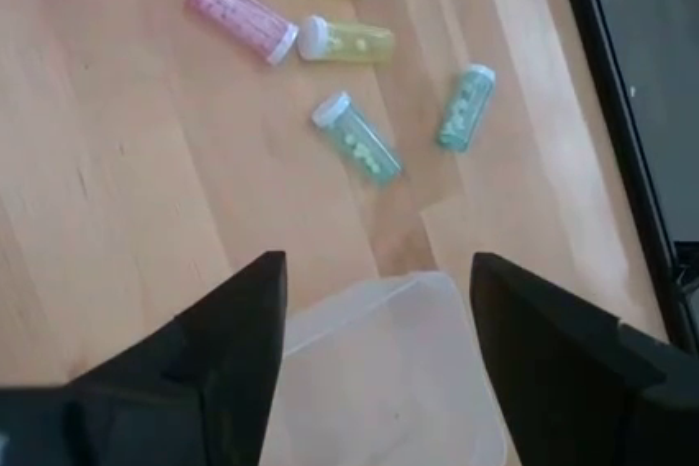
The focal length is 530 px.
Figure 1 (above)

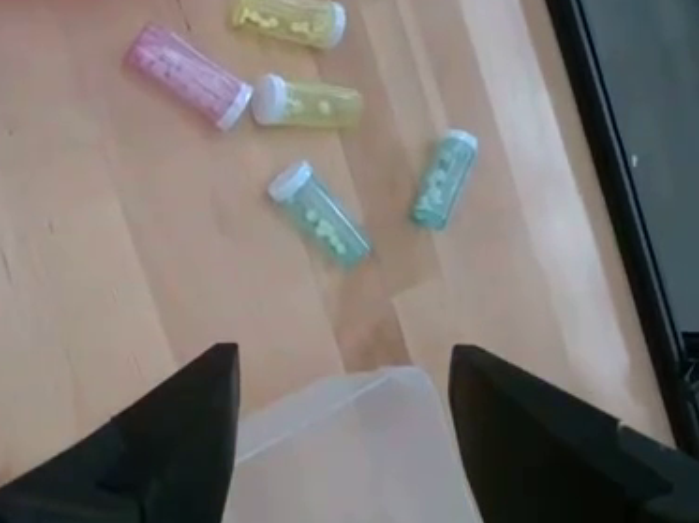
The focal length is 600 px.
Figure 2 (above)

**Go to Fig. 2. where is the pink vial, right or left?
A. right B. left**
B

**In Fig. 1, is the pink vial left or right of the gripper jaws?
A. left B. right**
A

